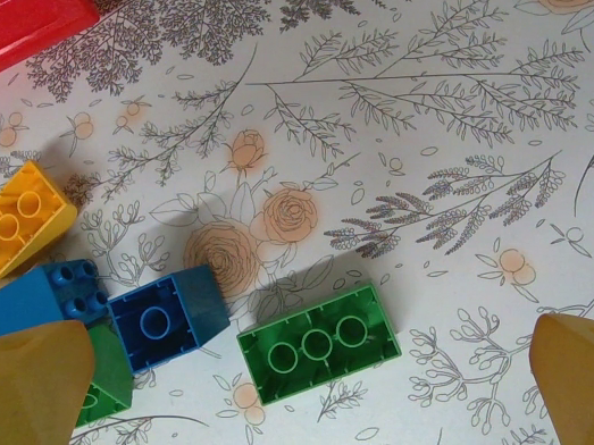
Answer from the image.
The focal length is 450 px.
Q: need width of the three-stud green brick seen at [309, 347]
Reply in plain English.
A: The three-stud green brick seen at [309, 347] is approximately 3.0cm in width.
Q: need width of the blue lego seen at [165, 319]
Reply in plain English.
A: The blue lego seen at [165, 319] is approximately 3.1cm in width.
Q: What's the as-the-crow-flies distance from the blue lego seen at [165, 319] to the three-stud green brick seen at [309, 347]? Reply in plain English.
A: Going straight from the blue lego seen at [165, 319] to the three-stud green brick seen at [309, 347] covers 6.3cm.
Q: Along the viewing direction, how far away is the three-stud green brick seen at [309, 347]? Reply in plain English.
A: Seen from the camera, the three-stud green brick seen at [309, 347] lies at a depth of 19.0cm.
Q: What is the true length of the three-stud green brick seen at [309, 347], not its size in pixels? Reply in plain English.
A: A ruler laid along the three-stud green brick seen at [309, 347] would read about 6.3cm.
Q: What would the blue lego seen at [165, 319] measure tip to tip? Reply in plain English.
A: Taking its longest dimension, the blue lego seen at [165, 319] measures about 4.7cm.
